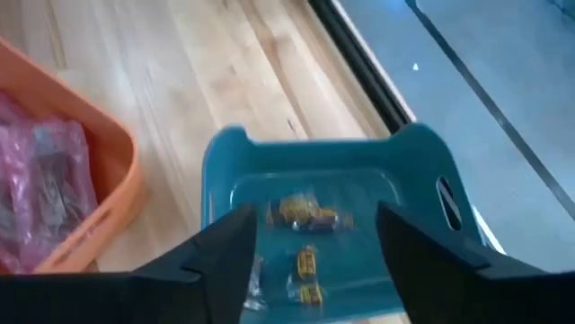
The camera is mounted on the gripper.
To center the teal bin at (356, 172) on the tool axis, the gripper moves 5.4 centimeters right and 6.2 centimeters down.
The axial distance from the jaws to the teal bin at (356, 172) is 18.8 centimeters.
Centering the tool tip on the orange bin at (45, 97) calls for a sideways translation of 22.6 centimeters left.
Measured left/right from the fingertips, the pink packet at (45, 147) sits 21.5 centimeters left.
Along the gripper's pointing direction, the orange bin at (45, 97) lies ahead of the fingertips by 15.8 centimeters.
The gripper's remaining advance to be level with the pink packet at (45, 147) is 13.1 centimeters.
